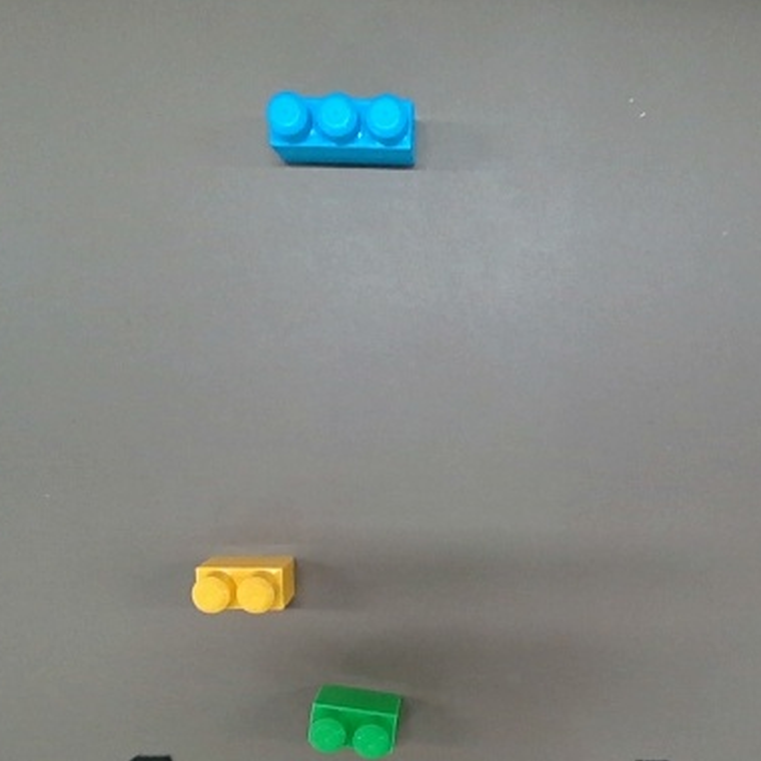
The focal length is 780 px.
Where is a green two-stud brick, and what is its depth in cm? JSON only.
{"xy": [353, 719], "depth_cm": 55.4}
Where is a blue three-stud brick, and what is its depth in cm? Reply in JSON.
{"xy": [341, 129], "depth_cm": 49.1}
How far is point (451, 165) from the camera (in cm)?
54.6
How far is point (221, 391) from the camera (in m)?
0.568
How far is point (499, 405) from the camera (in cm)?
56.9
